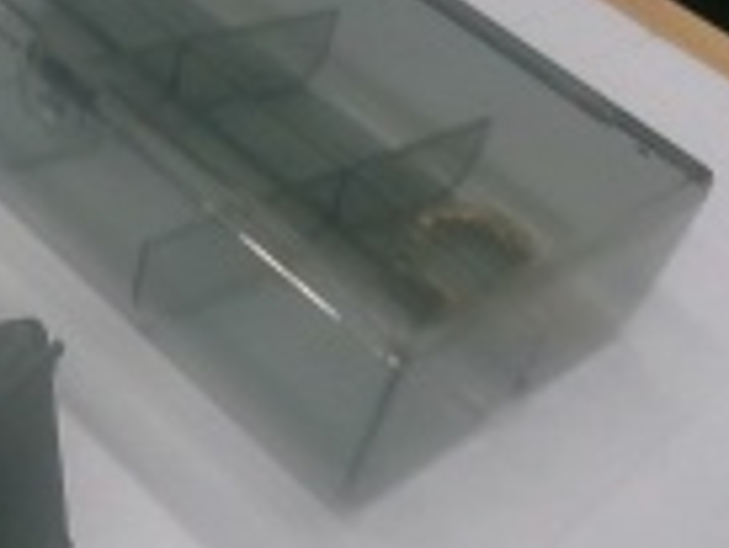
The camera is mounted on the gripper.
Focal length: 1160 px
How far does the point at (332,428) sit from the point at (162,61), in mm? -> It's about 129 mm.
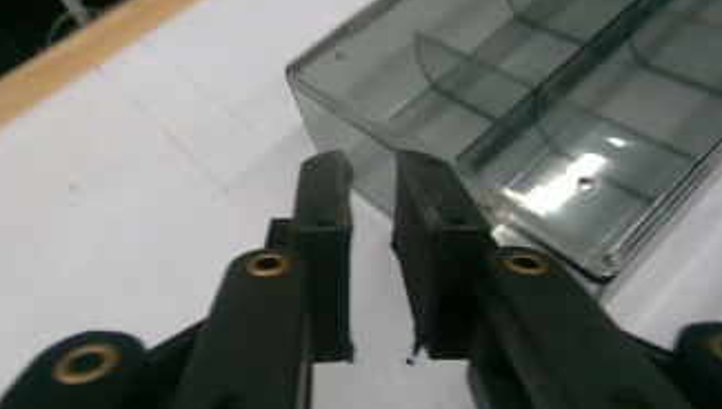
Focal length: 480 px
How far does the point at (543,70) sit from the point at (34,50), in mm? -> It's about 1575 mm.
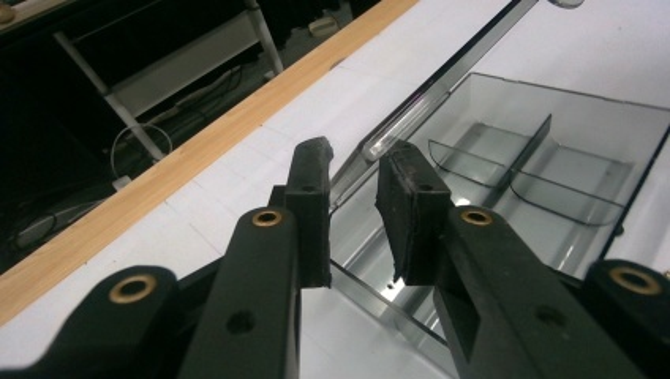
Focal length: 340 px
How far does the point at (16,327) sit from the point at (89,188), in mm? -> It's about 1462 mm.
